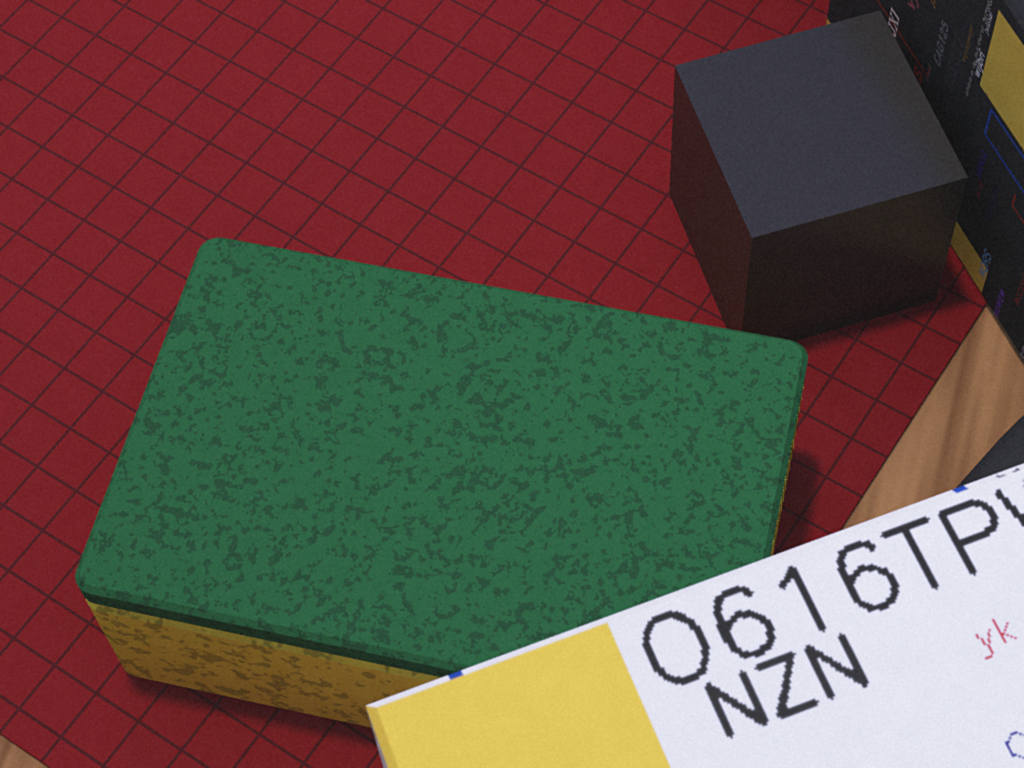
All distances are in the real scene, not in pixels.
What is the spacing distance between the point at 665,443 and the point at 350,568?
55 millimetres

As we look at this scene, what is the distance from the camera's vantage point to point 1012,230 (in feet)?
1.17

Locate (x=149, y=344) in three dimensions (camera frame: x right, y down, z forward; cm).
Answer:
(-7.0, -0.8, 38.4)

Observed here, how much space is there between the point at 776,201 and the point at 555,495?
68 millimetres

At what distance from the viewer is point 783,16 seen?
0.42 m

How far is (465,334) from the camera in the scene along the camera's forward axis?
33.7 cm

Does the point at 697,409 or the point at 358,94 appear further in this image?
the point at 358,94

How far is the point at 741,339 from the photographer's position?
0.33 meters

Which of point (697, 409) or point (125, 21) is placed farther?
point (125, 21)

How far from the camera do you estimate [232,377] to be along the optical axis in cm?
33.5

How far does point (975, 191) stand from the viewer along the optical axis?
14.43 inches

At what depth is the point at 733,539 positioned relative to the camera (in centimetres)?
31.6

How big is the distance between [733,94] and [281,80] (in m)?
0.10

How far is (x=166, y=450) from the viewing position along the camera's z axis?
1.077 ft

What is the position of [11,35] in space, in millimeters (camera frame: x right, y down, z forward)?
(-106, -74, 424)

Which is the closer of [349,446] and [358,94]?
[349,446]

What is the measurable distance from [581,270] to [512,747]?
0.23 metres
